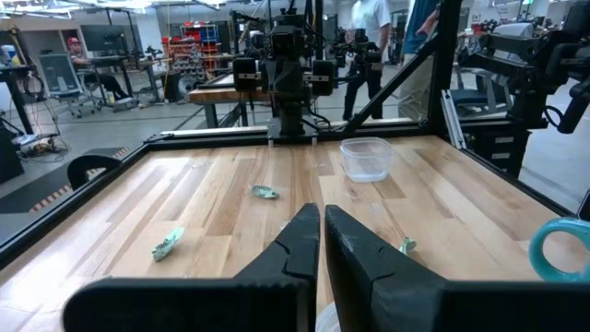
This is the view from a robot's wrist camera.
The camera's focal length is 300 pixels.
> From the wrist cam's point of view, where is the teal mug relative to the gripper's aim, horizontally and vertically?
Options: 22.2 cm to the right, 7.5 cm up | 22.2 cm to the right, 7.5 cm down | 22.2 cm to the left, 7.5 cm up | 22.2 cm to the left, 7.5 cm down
22.2 cm to the right, 7.5 cm down
